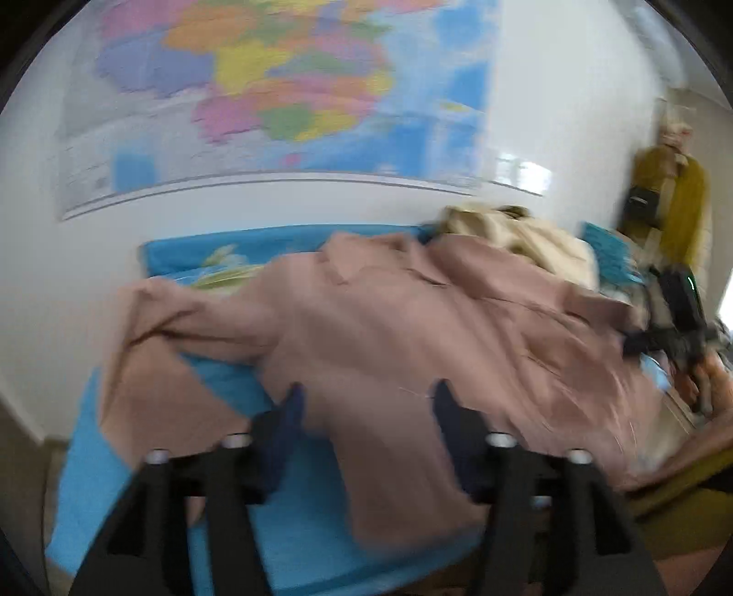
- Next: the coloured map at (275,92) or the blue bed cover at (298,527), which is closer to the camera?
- The blue bed cover
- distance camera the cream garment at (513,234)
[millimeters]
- Approx. 444mm
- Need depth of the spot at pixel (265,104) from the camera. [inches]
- Approx. 13.3in
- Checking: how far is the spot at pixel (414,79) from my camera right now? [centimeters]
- Approx. 36.5cm
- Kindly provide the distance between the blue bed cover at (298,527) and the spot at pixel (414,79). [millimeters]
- Approx. 610mm
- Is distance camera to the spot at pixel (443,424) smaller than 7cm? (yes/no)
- No
